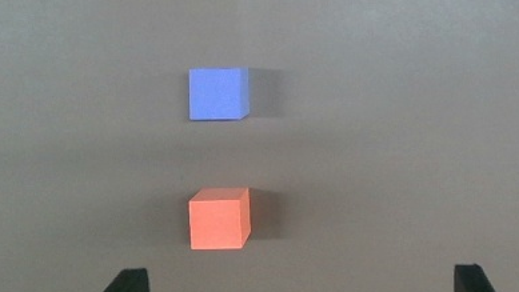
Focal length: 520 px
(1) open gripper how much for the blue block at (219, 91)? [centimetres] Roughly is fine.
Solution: 7 centimetres
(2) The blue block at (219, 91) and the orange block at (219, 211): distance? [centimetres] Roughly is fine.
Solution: 14 centimetres
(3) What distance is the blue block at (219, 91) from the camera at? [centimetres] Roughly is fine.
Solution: 60 centimetres
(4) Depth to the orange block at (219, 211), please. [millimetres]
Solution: 617 millimetres
